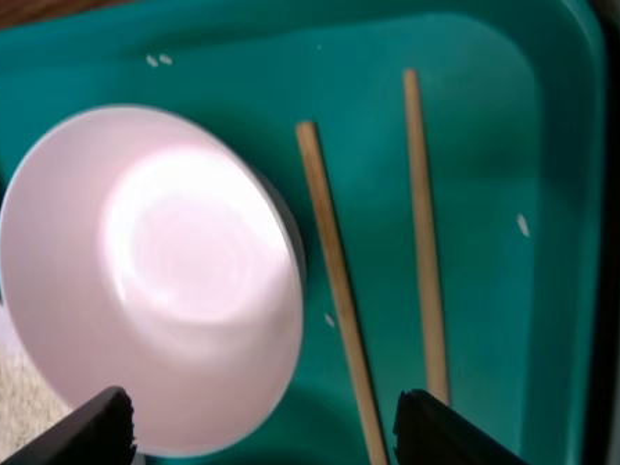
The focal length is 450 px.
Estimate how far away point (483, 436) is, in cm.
7.1
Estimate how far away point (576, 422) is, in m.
0.14
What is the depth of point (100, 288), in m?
0.20
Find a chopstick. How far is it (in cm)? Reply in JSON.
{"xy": [305, 131], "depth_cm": 16.4}
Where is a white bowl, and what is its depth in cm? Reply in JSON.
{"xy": [149, 249], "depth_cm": 19.5}
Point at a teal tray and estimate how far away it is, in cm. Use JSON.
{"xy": [285, 61], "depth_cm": 16.4}
